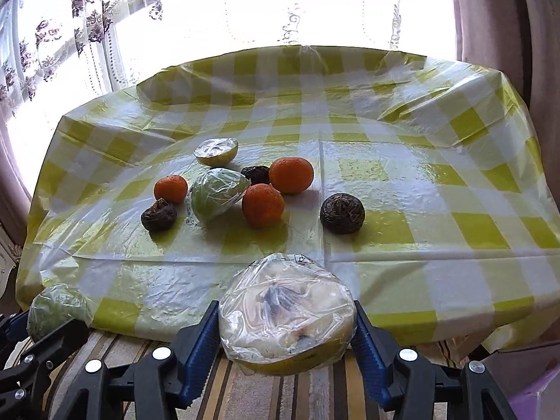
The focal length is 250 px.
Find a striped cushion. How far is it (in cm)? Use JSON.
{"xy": [283, 419], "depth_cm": 11.4}
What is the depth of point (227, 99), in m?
0.518
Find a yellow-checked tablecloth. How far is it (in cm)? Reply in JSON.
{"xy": [422, 188], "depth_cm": 24.6}
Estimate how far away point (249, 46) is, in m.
0.475
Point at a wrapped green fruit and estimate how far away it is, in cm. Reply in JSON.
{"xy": [217, 198], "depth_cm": 20.4}
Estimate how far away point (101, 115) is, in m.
0.386
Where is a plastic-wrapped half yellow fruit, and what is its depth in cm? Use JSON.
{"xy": [286, 312], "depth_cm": 9.6}
